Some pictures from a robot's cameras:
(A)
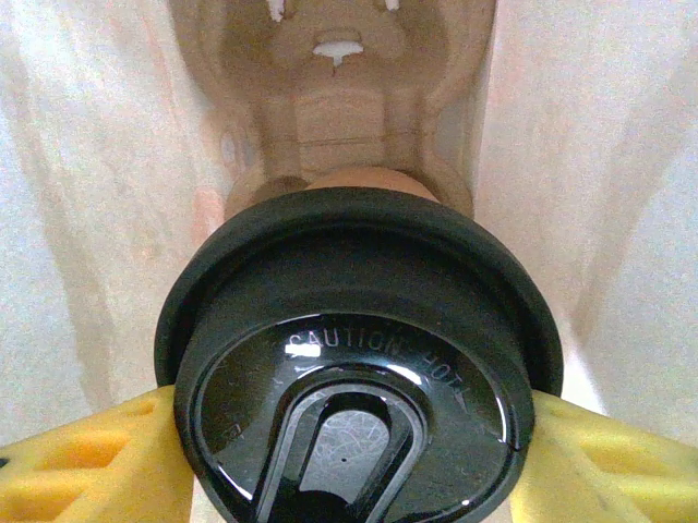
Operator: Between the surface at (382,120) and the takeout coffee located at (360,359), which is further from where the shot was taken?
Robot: The surface at (382,120)
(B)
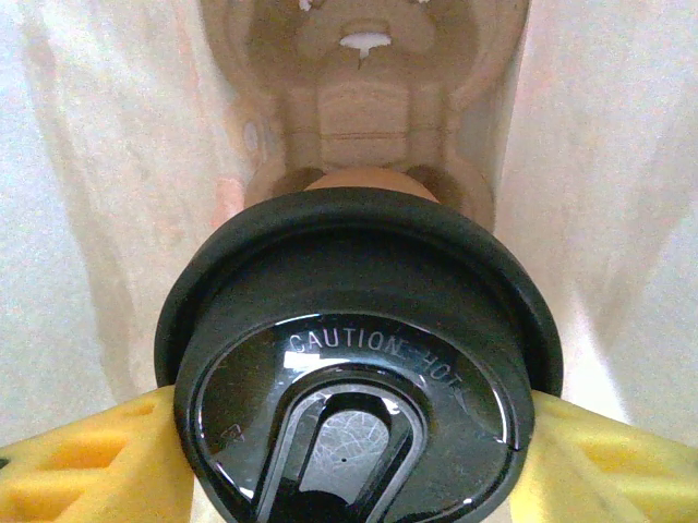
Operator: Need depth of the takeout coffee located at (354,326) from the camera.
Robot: 72 mm
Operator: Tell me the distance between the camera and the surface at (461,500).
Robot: 86 mm
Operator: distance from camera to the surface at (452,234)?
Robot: 80 mm
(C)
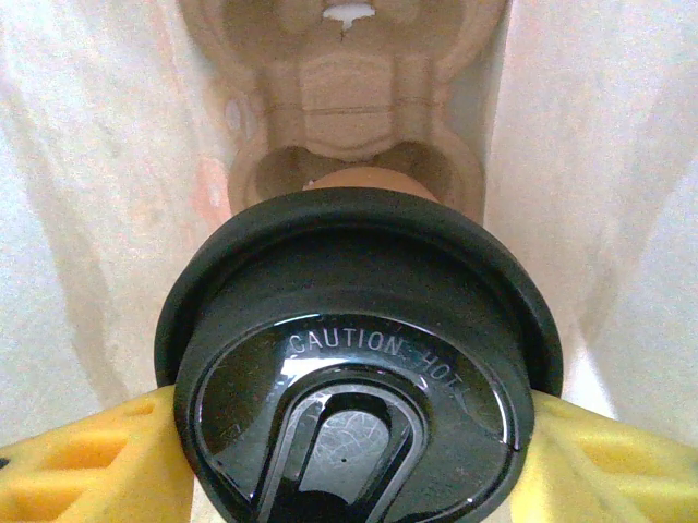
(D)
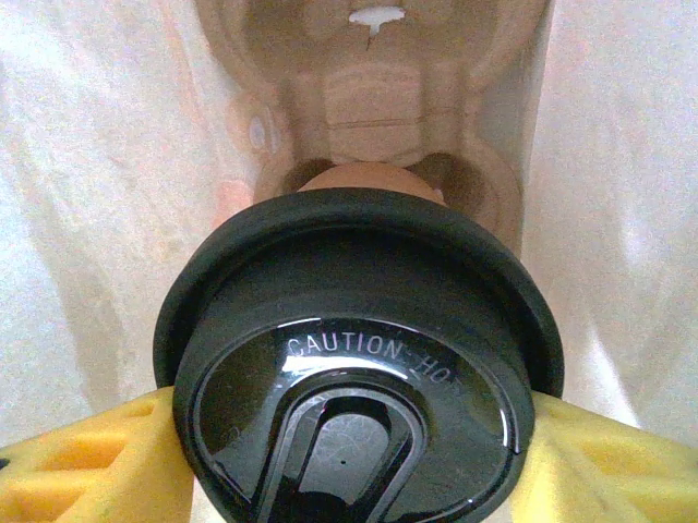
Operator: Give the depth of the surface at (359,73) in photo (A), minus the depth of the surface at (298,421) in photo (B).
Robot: 72 mm
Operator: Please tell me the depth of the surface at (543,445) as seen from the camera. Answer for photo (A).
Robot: 76 mm
